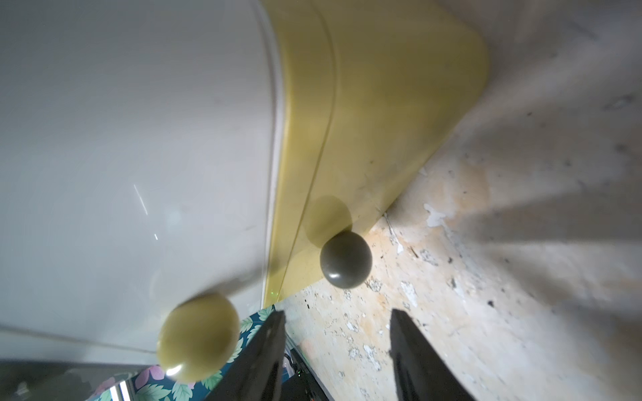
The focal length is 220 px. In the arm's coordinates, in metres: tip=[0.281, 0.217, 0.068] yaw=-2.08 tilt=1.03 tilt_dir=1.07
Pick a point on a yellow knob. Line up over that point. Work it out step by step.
Yellow knob: at (198, 338)
Spot straight below the gripper: (426, 268)
Gap right in the image ≈ -0.017 m
Gap up in the image ≈ 0.006 m, after correcting for the viewing angle (in raw pixels, the point is below the landing spot)
Image right, in the arm's axes = (cos(yaw), sin(yaw)) = (cos(-2.08), sin(-2.08)) = (-0.487, -0.873)
Image up, in the arm's axes = (-sin(yaw), cos(yaw)) = (0.873, -0.487)
Move = gap right * image right + gap up * image up = -0.017 * (-0.487, -0.873) + 0.006 * (0.873, -0.487) = (0.014, 0.012) m
Goal = tip + move = (0.281, 0.217) + (0.014, 0.012) = (0.295, 0.229) m
Length of the move = sqrt(0.014^2 + 0.012^2) = 0.018 m
Lined up before the move (within 0.02 m)? 0.018 < 0.02, so yes
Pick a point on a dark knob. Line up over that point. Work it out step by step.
Dark knob: at (345, 259)
Spot straight below the gripper: (426, 268)
Gap right in the image ≈ -0.018 m
Gap up in the image ≈ 0.009 m
Image right, in the arm's axes = (cos(yaw), sin(yaw)) = (cos(-2.08), sin(-2.08)) = (-0.487, -0.873)
Image up, in the arm's axes = (-sin(yaw), cos(yaw)) = (0.873, -0.487)
Move = gap right * image right + gap up * image up = -0.018 * (-0.487, -0.873) + 0.009 * (0.873, -0.487) = (0.017, 0.011) m
Goal = tip + move = (0.281, 0.217) + (0.017, 0.011) = (0.298, 0.228) m
Length of the move = sqrt(0.017^2 + 0.011^2) = 0.02025 m
Lined up before the move (within 0.02 m)? 0.02025 >= 0.02, so no
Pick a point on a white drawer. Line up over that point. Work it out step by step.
White drawer: at (139, 104)
Spot straight below the gripper: (426, 268)
Gap right in the image ≈ 0.008 m, after correcting for the viewing angle (in raw pixels, the point is left of the landing spot)
Gap up in the image ≈ 0.085 m
Image right, in the arm's axes = (cos(yaw), sin(yaw)) = (cos(-2.08), sin(-2.08)) = (-0.487, -0.873)
Image up, in the arm's axes = (-sin(yaw), cos(yaw)) = (0.873, -0.487)
Move = gap right * image right + gap up * image up = 0.008 * (-0.487, -0.873) + 0.085 * (0.873, -0.487) = (0.070, -0.048) m
Goal = tip + move = (0.281, 0.217) + (0.070, -0.048) = (0.351, 0.169) m
Length of the move = sqrt(0.070^2 + (-0.048)^2) = 0.085 m
Lined up before the move (within 0.02 m)? 0.085 >= 0.02, so no
